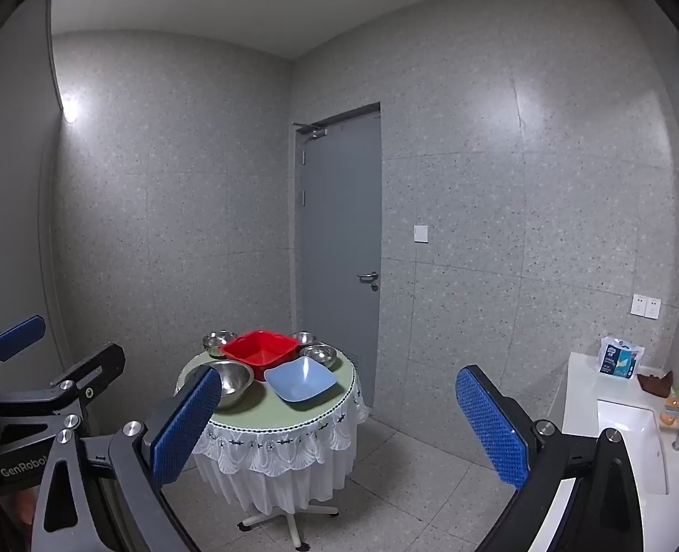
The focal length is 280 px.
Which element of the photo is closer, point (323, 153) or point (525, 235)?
point (525, 235)

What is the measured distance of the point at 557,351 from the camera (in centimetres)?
93.3

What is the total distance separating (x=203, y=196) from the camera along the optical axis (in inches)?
64.20

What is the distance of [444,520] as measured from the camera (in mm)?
877

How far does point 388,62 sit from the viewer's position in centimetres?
131.1

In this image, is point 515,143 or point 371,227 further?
point 371,227

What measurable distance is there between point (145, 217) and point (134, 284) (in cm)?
40.0

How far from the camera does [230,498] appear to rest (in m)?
0.633

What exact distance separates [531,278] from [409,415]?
1133mm

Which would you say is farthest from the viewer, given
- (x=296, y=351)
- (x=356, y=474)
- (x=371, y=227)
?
(x=371, y=227)

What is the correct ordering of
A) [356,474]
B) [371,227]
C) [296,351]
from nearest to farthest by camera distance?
1. [296,351]
2. [356,474]
3. [371,227]

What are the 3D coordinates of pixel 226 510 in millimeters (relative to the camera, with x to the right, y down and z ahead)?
(-556, 1135, 937)

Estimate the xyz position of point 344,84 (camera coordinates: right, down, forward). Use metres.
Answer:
(0.032, -1.286, 1.588)

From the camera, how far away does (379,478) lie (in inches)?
48.17

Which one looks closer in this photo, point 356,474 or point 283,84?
point 356,474

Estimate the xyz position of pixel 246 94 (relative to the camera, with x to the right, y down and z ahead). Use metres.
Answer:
(-0.667, -1.322, 1.667)

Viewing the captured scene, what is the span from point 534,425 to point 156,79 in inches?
80.86

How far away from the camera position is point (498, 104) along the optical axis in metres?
0.958

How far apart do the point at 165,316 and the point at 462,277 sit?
1735 mm

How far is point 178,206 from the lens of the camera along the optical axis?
151.6 cm

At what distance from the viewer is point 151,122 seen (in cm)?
123.5

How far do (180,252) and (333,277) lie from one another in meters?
1.070

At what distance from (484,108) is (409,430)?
6.241 ft
